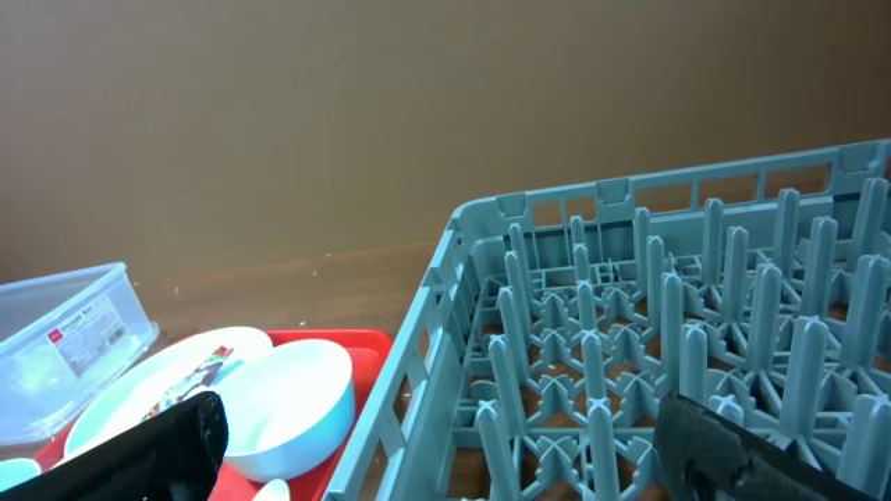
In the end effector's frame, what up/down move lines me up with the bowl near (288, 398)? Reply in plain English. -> The up/down offset of the bowl near (288, 398) from the tool axis, in gripper coordinates, is 20.5 centimeters down.
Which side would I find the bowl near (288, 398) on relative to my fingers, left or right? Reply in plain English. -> With respect to the fingers, the bowl near (288, 398) is located on the left.
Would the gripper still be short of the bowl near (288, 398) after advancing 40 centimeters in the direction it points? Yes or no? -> no
